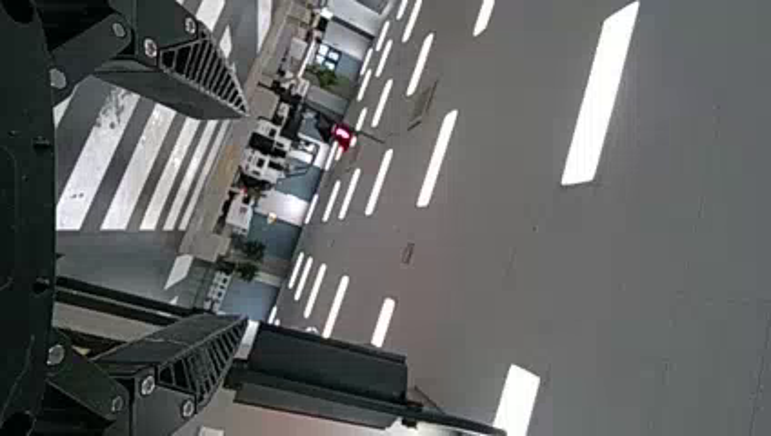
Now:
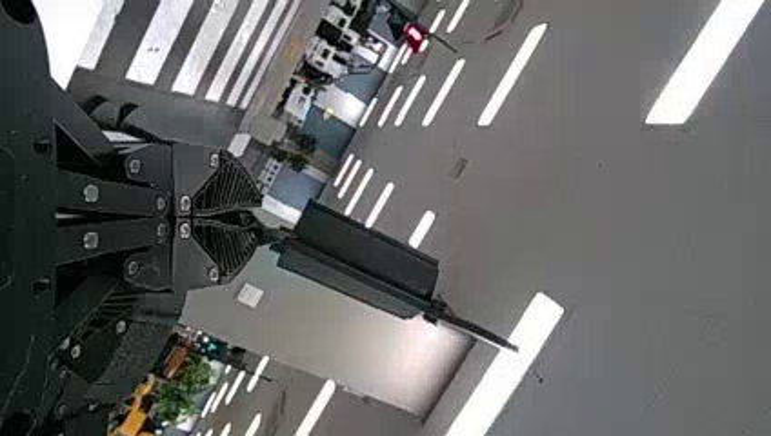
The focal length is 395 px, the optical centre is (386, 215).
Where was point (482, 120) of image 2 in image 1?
[421, 202]
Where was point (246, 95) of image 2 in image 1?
[184, 216]
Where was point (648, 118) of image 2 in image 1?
[563, 181]
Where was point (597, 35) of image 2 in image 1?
[501, 115]
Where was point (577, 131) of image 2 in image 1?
[506, 200]
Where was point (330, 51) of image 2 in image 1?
[264, 160]
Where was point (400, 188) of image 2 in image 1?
[356, 279]
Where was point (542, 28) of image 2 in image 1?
[454, 114]
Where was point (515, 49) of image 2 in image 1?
[435, 135]
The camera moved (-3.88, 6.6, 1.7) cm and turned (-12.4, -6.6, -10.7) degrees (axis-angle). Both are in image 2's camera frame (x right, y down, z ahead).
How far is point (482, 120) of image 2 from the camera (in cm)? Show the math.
Match in image 1: (421, 202)
Lens distortion: small
With the camera's turn undone = (421, 202) rotated by (12.4, 6.6, 10.7) degrees = (479, 125)
Disparity in y = 125 - 120 = 5 px, too small to triangulate
Estimated depth ≈ 449.9 cm
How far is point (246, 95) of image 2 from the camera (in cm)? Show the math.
Match in image 1: (184, 216)
Lens distortion: small
With the camera's turn undone = (184, 216) rotated by (12.4, 6.6, 10.7) degrees = (244, 99)
Disparity in y = 99 - 95 = 4 px, too small to triangulate
Estimated depth ≈ 540.2 cm
